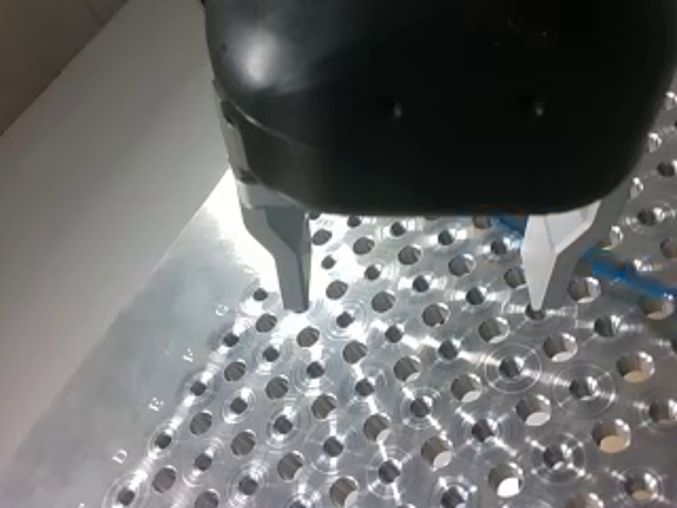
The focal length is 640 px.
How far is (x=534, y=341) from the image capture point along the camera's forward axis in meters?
0.18

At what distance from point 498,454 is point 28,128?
92.76 inches

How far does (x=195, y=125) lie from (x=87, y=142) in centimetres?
40.5

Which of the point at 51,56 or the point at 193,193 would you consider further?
the point at 51,56

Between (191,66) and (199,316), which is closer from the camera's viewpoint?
(199,316)

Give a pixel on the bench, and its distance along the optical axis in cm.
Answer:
(392, 445), 17.9 cm

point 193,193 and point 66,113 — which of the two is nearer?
point 193,193

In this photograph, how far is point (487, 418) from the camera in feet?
0.57

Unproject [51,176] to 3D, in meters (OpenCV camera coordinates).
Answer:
(-0.826, -0.222, 1.918)

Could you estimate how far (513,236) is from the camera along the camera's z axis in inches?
8.14

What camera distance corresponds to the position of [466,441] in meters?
0.17

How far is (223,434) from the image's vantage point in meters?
0.21

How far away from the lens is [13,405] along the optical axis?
1.37m

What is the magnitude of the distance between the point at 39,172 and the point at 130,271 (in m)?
0.70

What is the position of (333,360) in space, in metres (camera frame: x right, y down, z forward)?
(-0.002, 0.034, 0.206)

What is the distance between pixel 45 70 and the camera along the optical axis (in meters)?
2.37

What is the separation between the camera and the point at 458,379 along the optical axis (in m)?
0.18

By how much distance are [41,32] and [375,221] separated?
246.5cm
